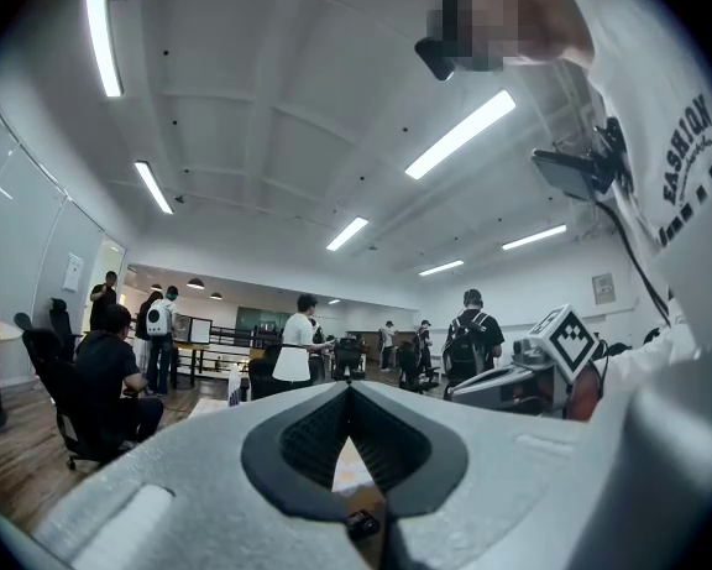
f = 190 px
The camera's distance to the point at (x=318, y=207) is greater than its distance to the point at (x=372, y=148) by one hundred twenty-seven centimetres.
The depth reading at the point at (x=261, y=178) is two hundred eighty-four centimetres.
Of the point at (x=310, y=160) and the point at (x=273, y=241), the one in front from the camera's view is the point at (x=310, y=160).
